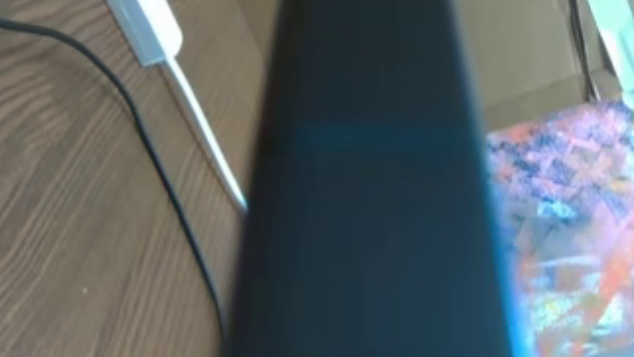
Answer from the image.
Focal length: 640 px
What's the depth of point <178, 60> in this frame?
60.6 cm
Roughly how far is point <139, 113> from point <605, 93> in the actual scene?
74.1 cm
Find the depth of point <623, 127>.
98.8 cm
